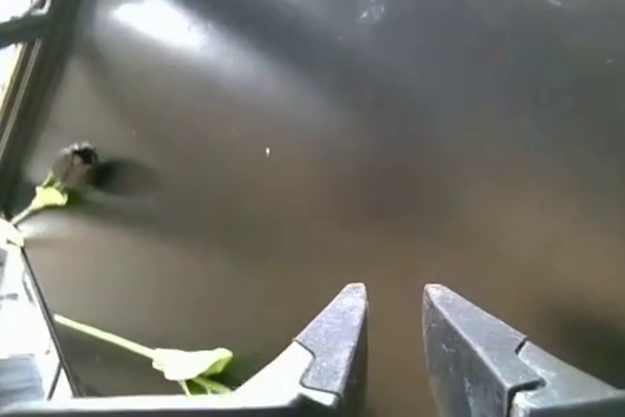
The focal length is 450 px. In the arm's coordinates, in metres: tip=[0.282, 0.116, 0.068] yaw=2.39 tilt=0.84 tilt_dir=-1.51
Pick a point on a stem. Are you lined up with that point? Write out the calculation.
Stem: pixel (69, 323)
Going straight down, the gripper lands at: (521, 304)
Gap right in the image ≈ -0.400 m
Gap up in the image ≈ -0.017 m
Image right, in the arm's axes = (cos(yaw), sin(yaw)) = (cos(2.39), sin(2.39)) = (-0.731, 0.683)
Image up, in the arm's axes = (-sin(yaw), cos(yaw)) = (-0.683, -0.731)
Move = gap right × image right + gap up × image up = -0.400 × (-0.731, 0.683) + (-0.017) × (-0.683, -0.731) = (0.304, -0.261) m
Target = tip + move = (0.282, 0.116) + (0.304, -0.261) = (0.586, -0.145) m
Length of the move = √(0.304² + (-0.261)²) = 0.401 m
Lined up (within 0.02 m)? 0.401 ≥ 0.02, so no
